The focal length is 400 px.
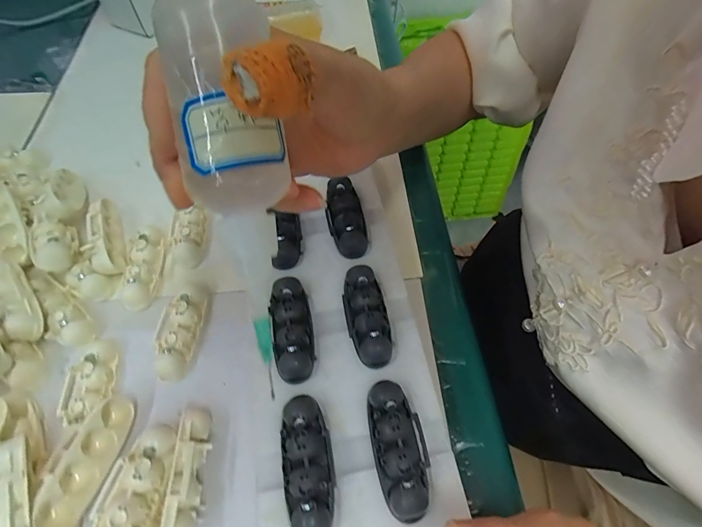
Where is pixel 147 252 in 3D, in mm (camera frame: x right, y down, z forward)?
(-141, -8, 278)

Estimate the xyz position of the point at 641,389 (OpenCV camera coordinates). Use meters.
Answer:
(0.162, 0.070, 0.218)

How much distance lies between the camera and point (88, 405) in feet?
0.736

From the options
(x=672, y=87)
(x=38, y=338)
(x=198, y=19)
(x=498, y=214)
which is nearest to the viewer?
(x=672, y=87)

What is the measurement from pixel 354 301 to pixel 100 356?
0.155 m

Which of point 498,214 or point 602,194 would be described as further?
point 498,214

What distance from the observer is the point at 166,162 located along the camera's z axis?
142 millimetres

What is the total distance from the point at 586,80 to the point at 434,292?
154mm

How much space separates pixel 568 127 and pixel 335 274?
166 mm

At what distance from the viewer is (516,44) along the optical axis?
28.9 centimetres

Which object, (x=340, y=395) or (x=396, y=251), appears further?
(x=396, y=251)

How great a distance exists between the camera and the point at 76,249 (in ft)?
0.901

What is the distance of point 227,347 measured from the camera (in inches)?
9.92

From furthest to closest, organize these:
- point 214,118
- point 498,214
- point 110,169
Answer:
point 498,214 → point 110,169 → point 214,118

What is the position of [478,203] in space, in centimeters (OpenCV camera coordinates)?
(42.8, -20.0, 130.6)

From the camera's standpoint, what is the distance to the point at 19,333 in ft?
0.784

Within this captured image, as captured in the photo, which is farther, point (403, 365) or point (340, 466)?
point (403, 365)

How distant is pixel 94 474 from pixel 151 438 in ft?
0.115

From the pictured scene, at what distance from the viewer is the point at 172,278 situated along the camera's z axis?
286 mm

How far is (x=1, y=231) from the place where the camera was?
0.906 feet

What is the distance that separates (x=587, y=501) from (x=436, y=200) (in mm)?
273

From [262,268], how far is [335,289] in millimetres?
114

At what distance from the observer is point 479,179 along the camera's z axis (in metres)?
1.221
